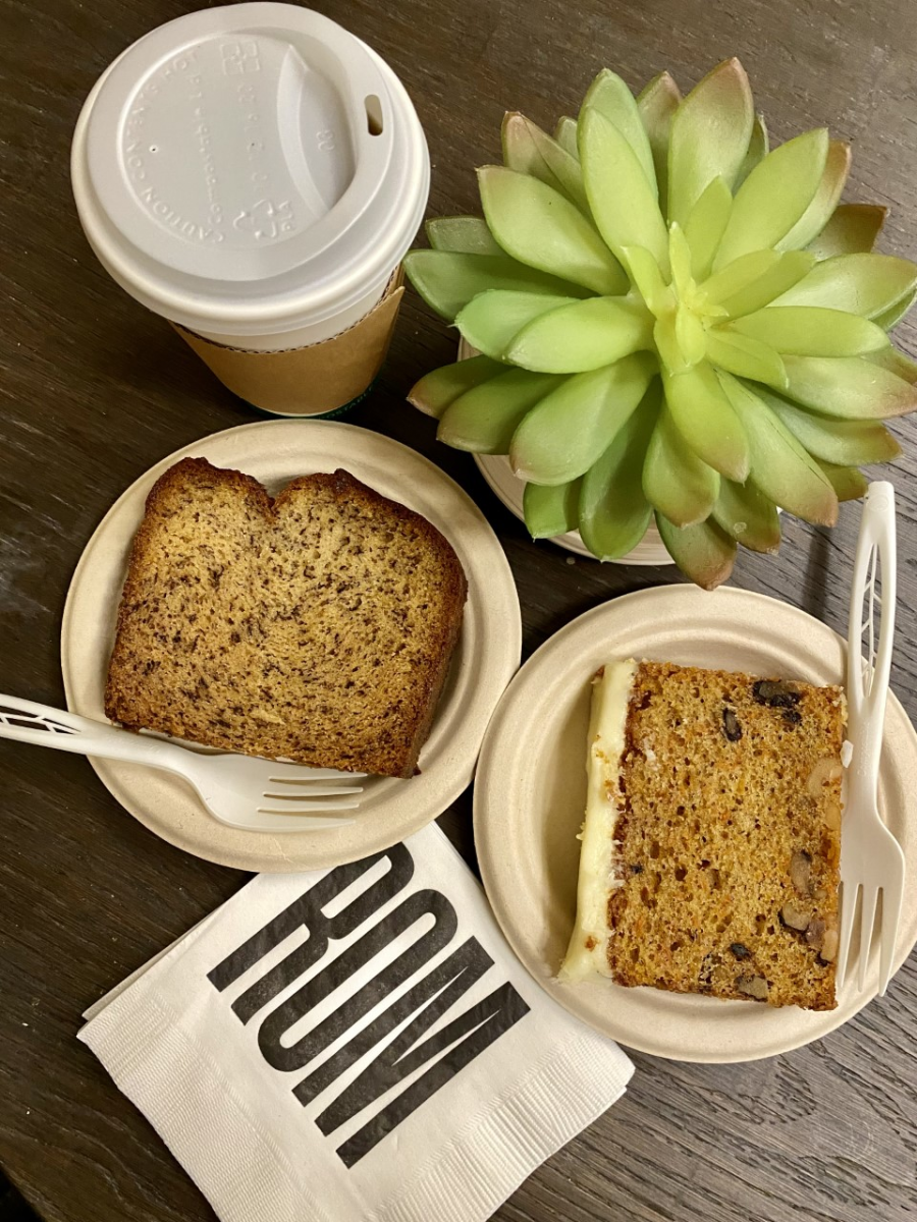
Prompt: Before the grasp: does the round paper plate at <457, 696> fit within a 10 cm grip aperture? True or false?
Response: false

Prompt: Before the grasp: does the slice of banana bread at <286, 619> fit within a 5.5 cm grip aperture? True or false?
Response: false

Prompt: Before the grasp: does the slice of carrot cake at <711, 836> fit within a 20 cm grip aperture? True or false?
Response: true

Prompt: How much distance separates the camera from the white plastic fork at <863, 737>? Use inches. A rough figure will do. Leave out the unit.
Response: 16

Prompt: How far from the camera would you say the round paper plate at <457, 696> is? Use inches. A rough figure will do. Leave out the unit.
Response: 17

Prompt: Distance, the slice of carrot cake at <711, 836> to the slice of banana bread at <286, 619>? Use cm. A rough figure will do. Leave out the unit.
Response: 15

